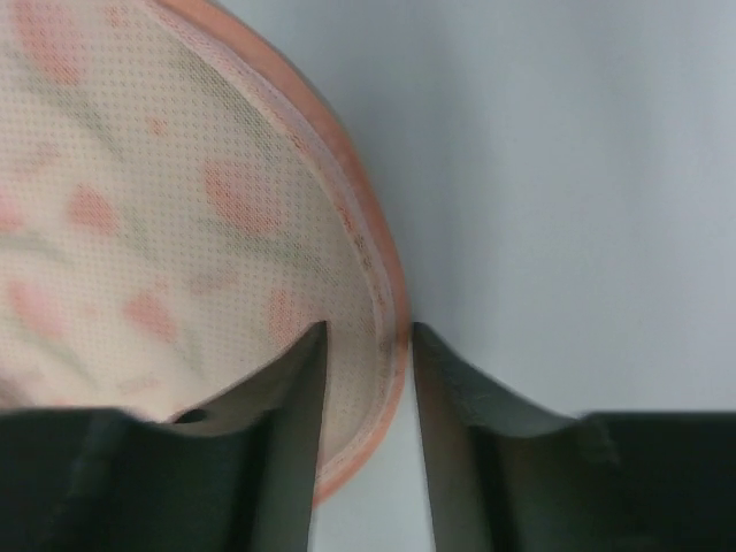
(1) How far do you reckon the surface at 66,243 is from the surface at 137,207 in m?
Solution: 0.038 m
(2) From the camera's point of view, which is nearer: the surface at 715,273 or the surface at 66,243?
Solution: The surface at 715,273
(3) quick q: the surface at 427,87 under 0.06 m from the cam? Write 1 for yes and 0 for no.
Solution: 0
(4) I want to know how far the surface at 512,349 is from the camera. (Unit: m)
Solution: 0.151 m
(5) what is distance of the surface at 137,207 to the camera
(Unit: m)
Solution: 0.157 m
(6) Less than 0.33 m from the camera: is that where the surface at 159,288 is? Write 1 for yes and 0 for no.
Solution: 1
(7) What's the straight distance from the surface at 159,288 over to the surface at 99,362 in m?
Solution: 0.051 m
